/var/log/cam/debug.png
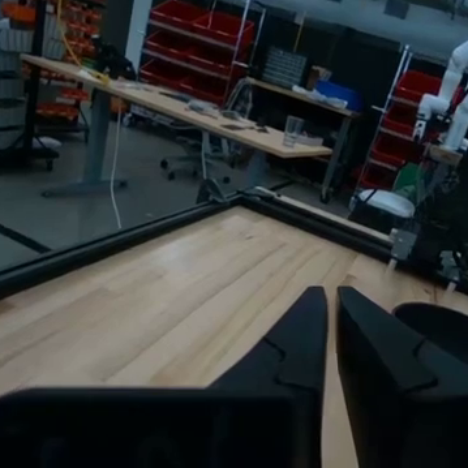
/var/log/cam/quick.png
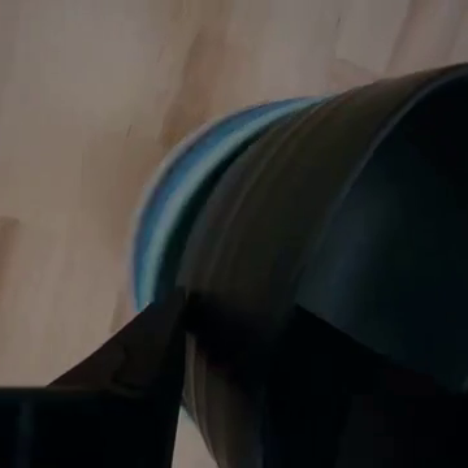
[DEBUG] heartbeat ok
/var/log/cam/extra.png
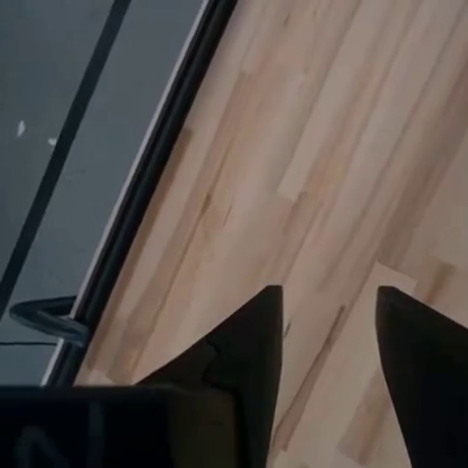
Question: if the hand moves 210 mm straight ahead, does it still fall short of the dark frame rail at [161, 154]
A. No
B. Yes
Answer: B

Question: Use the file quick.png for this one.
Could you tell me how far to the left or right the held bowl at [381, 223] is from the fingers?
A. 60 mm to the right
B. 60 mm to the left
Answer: A

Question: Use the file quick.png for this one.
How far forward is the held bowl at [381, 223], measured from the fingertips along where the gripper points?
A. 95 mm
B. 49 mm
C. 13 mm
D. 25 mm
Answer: B

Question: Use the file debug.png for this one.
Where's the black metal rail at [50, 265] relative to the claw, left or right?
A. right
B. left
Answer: B

